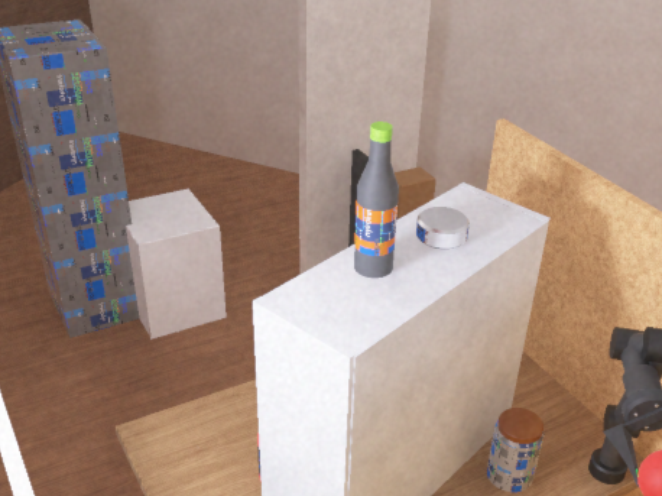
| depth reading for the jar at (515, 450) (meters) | 1.39 |
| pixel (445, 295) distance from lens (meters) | 1.17 |
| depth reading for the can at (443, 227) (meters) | 1.26 |
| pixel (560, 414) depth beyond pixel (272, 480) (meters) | 0.32 |
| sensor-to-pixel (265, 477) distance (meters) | 1.33 |
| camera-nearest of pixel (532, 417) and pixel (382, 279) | pixel (382, 279) |
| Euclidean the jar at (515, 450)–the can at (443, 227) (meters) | 0.44 |
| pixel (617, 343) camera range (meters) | 1.27 |
